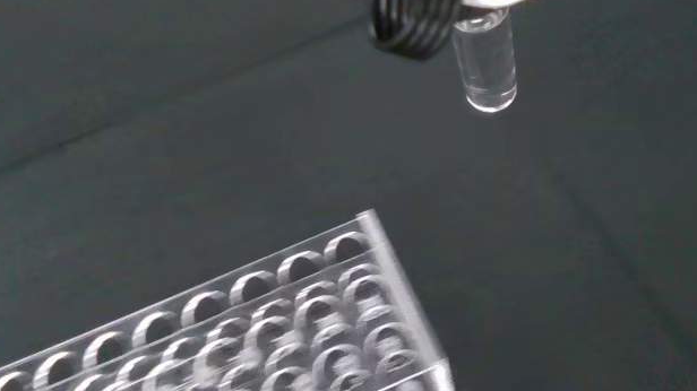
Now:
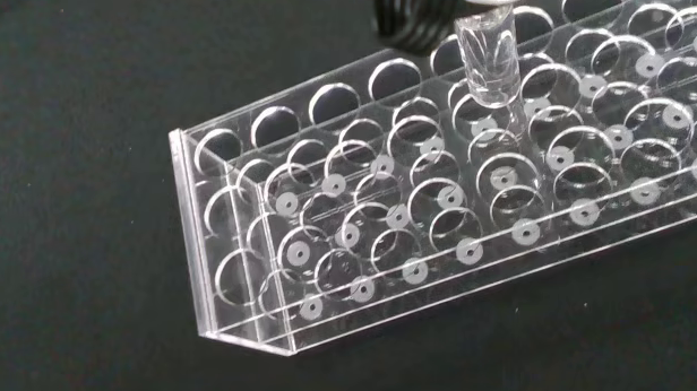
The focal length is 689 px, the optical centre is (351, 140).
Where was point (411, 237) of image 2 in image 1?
out of view
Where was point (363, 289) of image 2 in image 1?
out of view
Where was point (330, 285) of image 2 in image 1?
out of view
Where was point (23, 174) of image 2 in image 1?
out of view
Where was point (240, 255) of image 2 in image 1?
out of view
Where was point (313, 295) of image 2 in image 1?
out of view
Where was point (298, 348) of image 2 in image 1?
out of view
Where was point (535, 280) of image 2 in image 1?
out of view
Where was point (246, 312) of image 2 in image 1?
out of view
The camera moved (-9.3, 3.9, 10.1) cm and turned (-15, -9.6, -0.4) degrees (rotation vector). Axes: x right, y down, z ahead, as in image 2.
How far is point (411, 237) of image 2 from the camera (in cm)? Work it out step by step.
In image 1: out of view, so can't triangulate
Depth by eye ≈ 29.4 cm
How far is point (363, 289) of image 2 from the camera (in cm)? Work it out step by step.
In image 1: out of view, so can't triangulate
Depth by eye ≈ 29.3 cm
